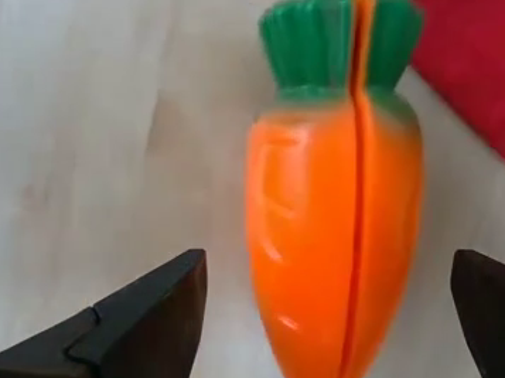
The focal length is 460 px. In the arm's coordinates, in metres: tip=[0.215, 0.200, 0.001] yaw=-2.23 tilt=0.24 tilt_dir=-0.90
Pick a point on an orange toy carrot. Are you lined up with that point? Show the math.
Orange toy carrot: at (335, 247)
Going straight down, the gripper lands at: (339, 273)
Offset right in the image: about -0.004 m
Offset up in the image: about 0.011 m
Image right, in the arm's axes = (cos(yaw), sin(yaw)) = (cos(-2.23), sin(-2.23)) = (-0.612, -0.790)
Image up, in the arm's axes = (-sin(yaw), cos(yaw)) = (0.790, -0.612)
Move = offset right * image right + offset up * image up = -0.004 * (-0.612, -0.790) + 0.011 * (0.790, -0.612) = (0.011, -0.004) m
Target = tip + move = (0.215, 0.200) + (0.011, -0.004) = (0.226, 0.196) m
Length of the move = sqrt(0.011^2 + (-0.004)^2) = 0.012 m
Lined up (within 0.02 m)? 0.012 < 0.02, so yes
